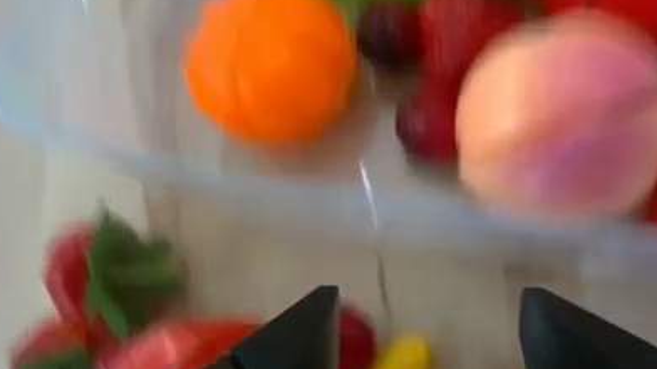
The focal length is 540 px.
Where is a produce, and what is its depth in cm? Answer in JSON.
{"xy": [270, 57], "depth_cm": 15.2}
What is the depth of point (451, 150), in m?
0.154
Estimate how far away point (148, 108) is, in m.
0.203
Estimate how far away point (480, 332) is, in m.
0.153
